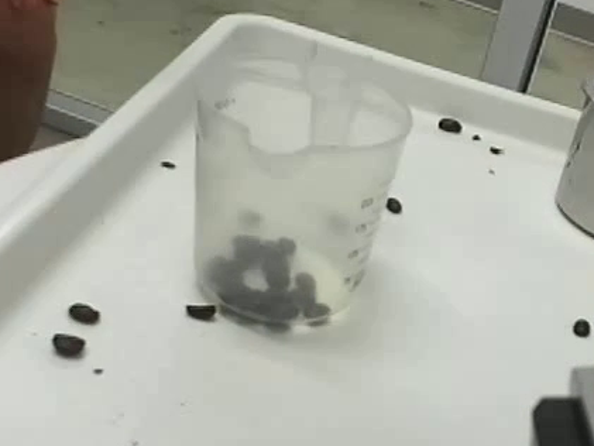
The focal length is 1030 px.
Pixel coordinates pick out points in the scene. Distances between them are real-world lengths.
- distance between the point at column 105, row 68 and the point at column 19, row 202: 186 cm
- real distance the point at column 469, row 68 to the point at column 20, row 41: 163 cm
- farther of the point at column 20, row 41 and the point at column 469, row 68: the point at column 469, row 68
- farther from viewpoint the point at column 19, row 202 vs the point at column 106, row 62: the point at column 106, row 62
- the point at column 105, row 68 depth value: 222 cm
